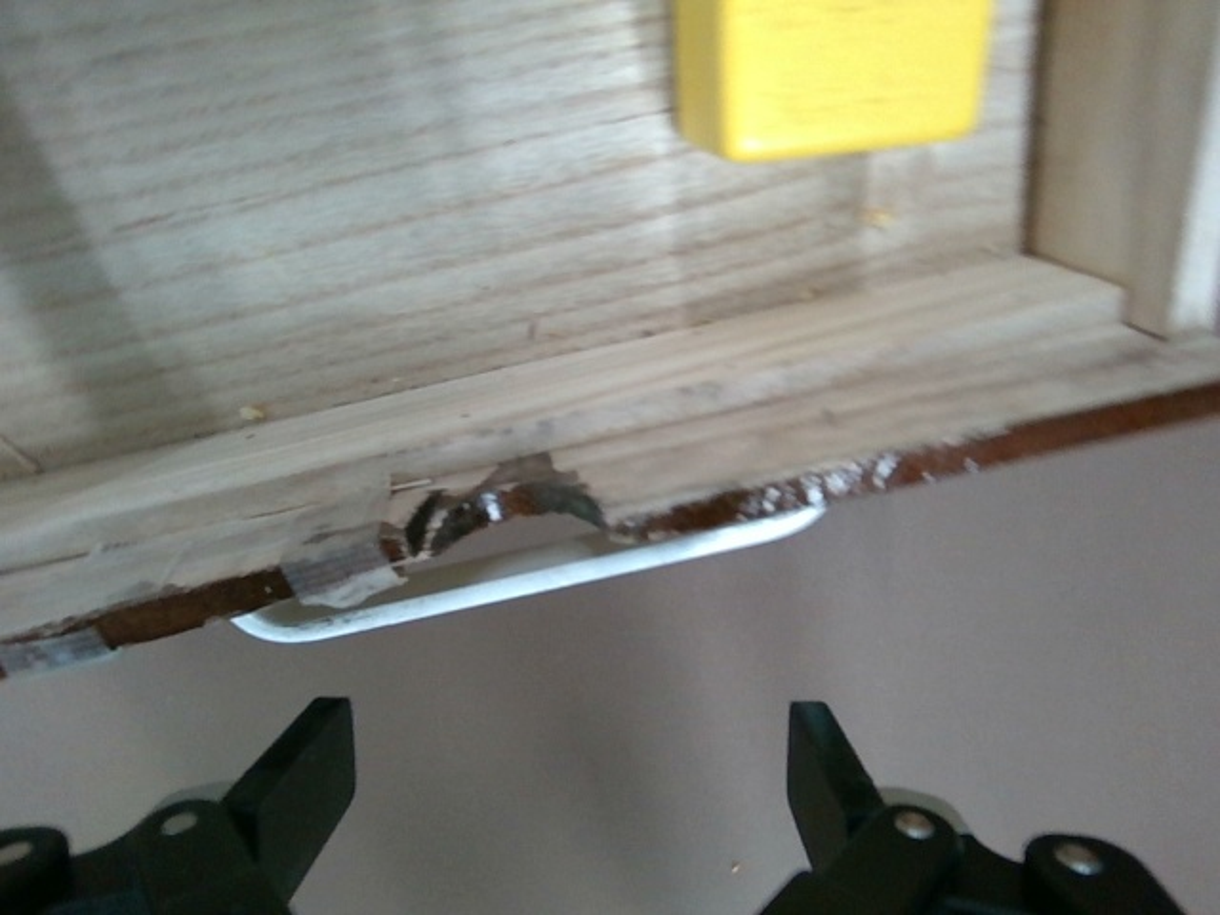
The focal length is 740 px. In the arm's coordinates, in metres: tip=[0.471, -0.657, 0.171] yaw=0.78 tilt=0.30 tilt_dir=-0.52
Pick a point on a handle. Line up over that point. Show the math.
Handle: pixel (582, 561)
Spot straight below the gripper: (557, 457)
Gap right in the image ≈ 0.006 m
Gap up in the image ≈ 0.021 m (as if seen from straight overhead; perspective puts the point's pixel below the landing spot)
Image right, in the arm's axes = (cos(yaw), sin(yaw)) = (cos(0.78), sin(0.78)) = (0.711, 0.703)
Image up, in the arm's axes = (-sin(yaw), cos(yaw)) = (-0.703, 0.711)
Move = gap right · image right + gap up · image up = 0.006 · (0.711, 0.703) + 0.021 · (-0.703, 0.711) = (-0.010, 0.019) m
New position = tip + move = (0.471, -0.657) + (-0.010, 0.019) = (0.461, -0.638) m
Distance to move = √((-0.010)² + 0.019²) = 0.021 m
Lined up before the move (within 0.02 m)? 0.021 ≥ 0.02, so no
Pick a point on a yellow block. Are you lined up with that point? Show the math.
Yellow block: pixel (782, 77)
Spot straight below the gripper: (557, 457)
Gap right in the image ≈ 0.045 m
Gap up in the image ≈ 0.133 m
Image right, in the arm's axes = (cos(yaw), sin(yaw)) = (cos(0.78), sin(0.78)) = (0.711, 0.703)
Image up, in the arm's axes = (-sin(yaw), cos(yaw)) = (-0.703, 0.711)
Move = gap right · image right + gap up · image up = 0.045 · (0.711, 0.703) + 0.133 · (-0.703, 0.711) = (-0.062, 0.126) m
New position = tip + move = (0.471, -0.657) + (-0.062, 0.126) = (0.409, -0.531) m
Distance to move = √((-0.062)² + 0.126²) = 0.140 m
Lined up (within 0.02 m)? 0.140 ≥ 0.02, so no
